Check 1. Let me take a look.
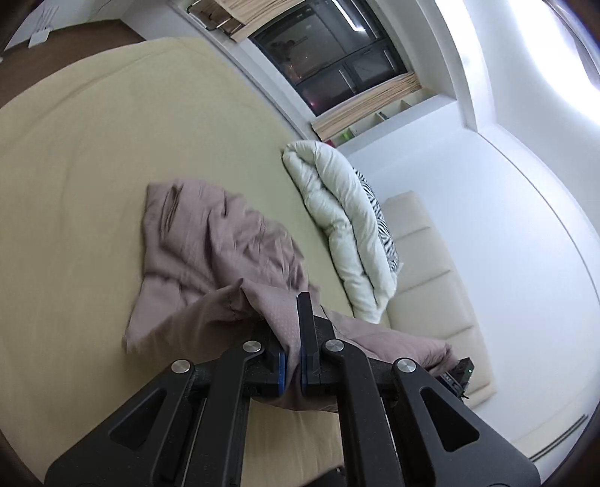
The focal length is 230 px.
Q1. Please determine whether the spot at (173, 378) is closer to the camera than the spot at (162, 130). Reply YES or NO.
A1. YES.

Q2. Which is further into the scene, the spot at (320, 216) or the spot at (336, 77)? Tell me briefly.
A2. Looks like the spot at (336, 77).

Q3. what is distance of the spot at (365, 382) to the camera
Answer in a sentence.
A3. Its depth is about 6.1 cm.

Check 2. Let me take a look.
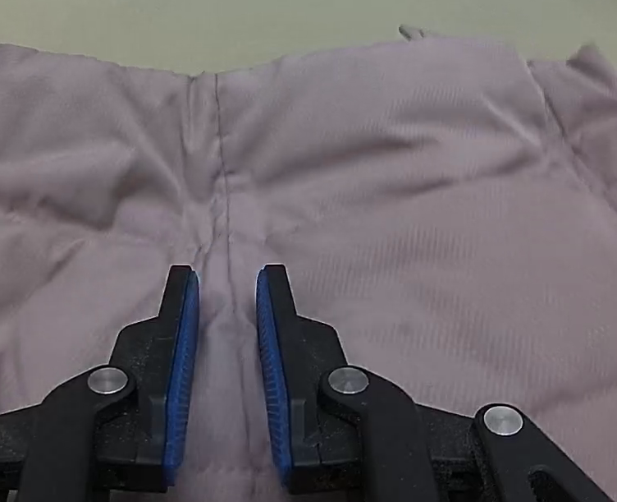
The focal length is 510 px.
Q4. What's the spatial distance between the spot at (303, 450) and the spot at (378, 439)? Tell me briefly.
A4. 1.2 cm or so.

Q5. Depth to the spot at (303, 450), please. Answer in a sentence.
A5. It's 7.4 cm away.

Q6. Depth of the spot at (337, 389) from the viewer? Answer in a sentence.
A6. The camera is 8.2 cm from the spot at (337, 389).

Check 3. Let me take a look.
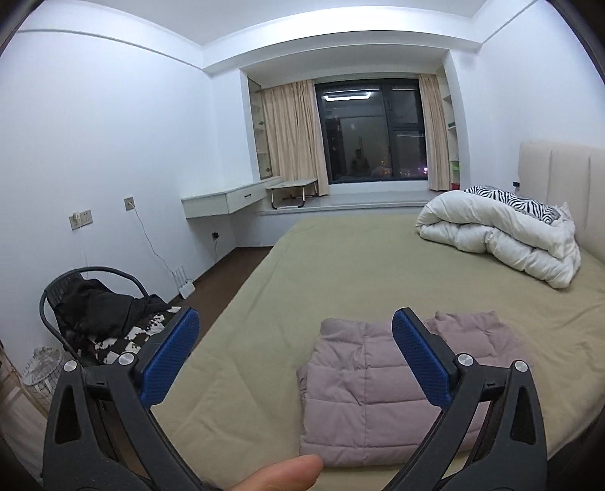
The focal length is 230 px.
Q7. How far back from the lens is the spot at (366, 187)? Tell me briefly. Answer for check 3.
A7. Close to 350.1 cm.

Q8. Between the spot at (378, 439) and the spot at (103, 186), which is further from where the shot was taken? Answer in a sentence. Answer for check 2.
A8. The spot at (103, 186), it's more distant.

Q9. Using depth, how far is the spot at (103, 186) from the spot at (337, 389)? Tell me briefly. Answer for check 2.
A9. ~9.9 cm

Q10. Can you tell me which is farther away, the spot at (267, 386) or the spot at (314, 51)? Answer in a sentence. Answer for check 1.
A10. The spot at (314, 51) is the farther one.

